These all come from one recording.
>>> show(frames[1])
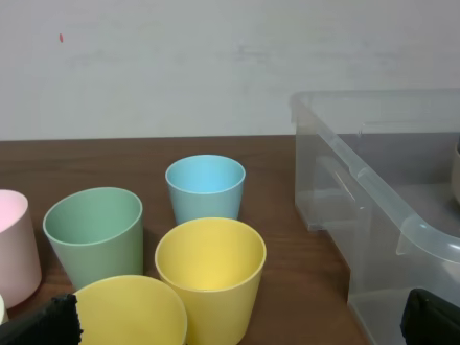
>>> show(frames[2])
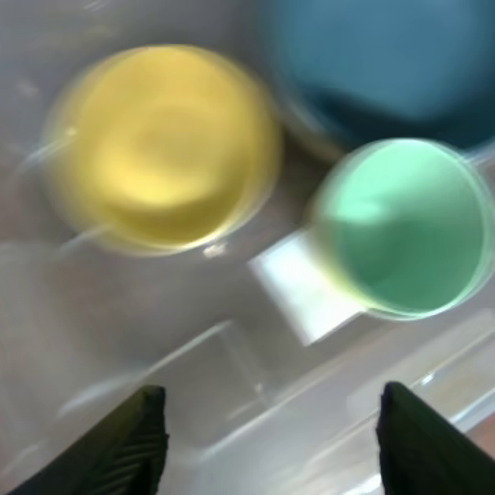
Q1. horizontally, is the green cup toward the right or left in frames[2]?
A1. Right.

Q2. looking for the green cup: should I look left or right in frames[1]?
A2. Left.

